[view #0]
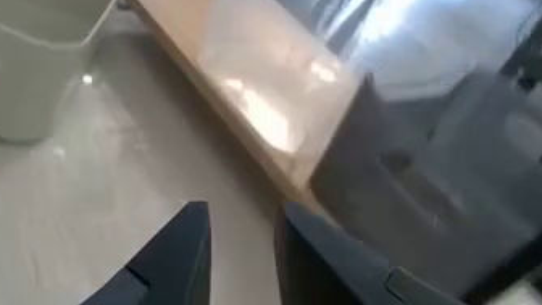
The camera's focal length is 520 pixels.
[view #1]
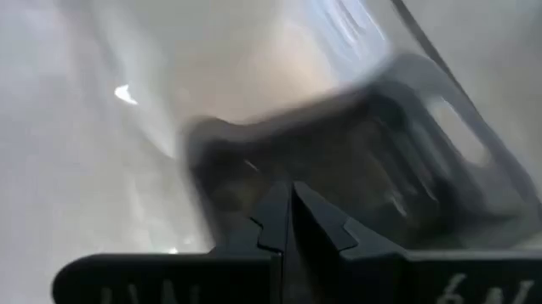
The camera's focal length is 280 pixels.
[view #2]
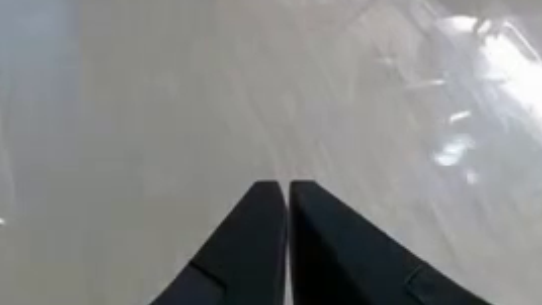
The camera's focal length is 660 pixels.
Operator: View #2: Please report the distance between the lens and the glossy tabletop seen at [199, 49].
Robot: 304mm.
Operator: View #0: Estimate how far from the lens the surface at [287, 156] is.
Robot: 353mm.
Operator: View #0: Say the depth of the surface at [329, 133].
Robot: 337mm.
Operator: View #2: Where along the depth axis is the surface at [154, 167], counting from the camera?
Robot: 254mm.
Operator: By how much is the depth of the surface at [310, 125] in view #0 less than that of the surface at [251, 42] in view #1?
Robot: 58mm.
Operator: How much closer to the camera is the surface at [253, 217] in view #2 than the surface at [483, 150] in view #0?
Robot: 187mm.
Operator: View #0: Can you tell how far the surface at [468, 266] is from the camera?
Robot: 270mm.
